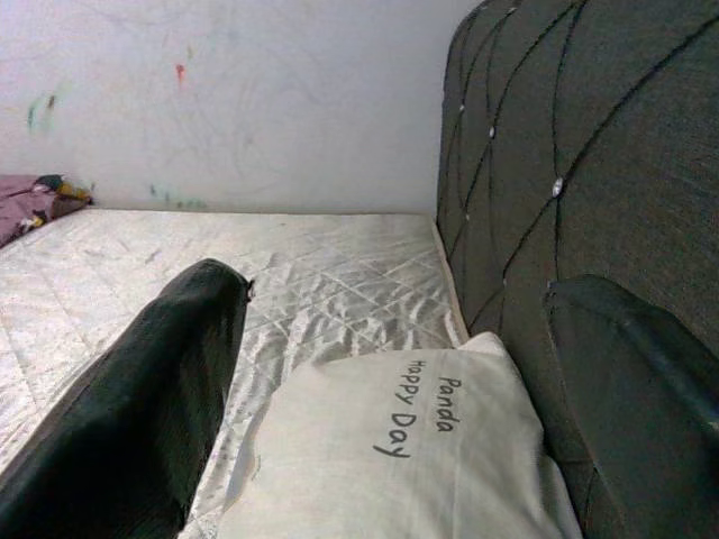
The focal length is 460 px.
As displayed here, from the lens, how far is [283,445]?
40.7cm

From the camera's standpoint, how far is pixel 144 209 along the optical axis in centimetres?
137.0

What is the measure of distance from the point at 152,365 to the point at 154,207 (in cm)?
144.2

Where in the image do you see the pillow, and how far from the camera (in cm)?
[417,448], 39.7 cm

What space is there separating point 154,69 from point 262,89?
0.289 metres

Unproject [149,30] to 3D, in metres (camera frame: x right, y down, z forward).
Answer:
(-0.532, -0.599, 1.156)

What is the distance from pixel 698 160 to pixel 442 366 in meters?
0.323

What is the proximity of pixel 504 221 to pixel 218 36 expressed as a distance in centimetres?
93.2

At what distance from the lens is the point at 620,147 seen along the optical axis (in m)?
0.336

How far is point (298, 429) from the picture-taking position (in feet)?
1.386

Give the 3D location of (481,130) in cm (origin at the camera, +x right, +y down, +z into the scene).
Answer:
(19.9, -22.2, 74.5)

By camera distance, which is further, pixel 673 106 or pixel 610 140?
pixel 610 140

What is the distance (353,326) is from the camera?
838 mm

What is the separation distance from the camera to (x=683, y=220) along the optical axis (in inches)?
10.44

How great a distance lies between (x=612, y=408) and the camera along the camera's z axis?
7.9 cm

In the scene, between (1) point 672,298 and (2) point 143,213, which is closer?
(1) point 672,298

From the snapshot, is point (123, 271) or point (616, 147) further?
point (123, 271)

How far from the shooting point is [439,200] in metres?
1.175
